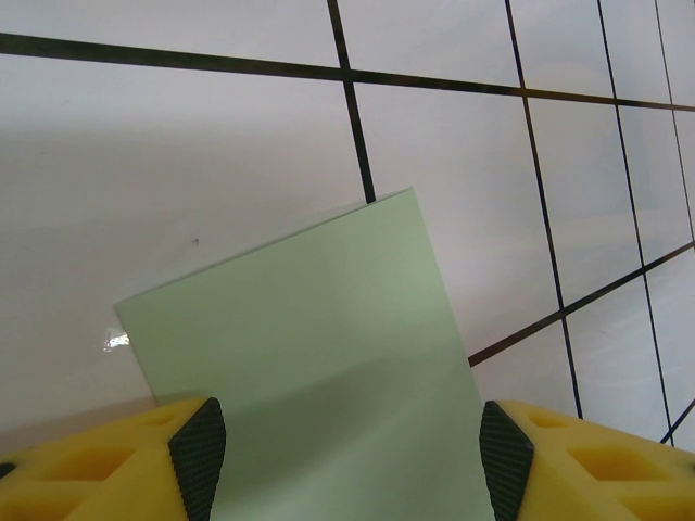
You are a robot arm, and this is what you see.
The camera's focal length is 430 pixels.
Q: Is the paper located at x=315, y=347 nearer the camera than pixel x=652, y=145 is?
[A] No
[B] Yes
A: B
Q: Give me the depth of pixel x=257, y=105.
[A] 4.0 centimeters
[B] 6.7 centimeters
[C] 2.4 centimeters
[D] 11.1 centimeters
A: D
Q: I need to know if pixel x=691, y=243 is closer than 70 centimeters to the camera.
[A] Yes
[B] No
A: A
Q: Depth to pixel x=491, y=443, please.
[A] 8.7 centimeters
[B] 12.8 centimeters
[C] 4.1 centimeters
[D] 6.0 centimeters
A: A
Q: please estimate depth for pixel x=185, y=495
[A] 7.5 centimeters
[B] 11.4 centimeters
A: A
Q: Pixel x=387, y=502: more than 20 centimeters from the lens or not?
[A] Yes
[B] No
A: B
